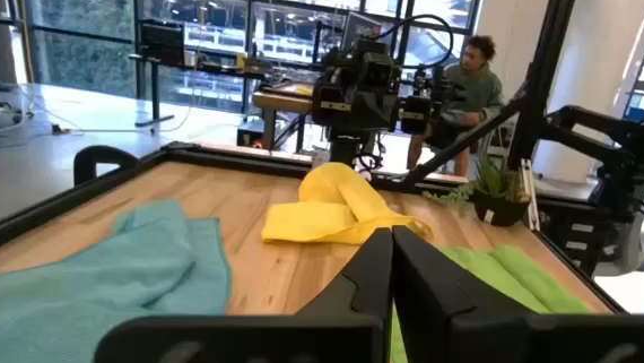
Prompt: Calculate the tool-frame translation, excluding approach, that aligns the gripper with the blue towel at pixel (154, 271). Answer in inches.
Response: left 8.4 in, then down 6.2 in

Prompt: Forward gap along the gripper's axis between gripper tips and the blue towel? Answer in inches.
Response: 8.4 in

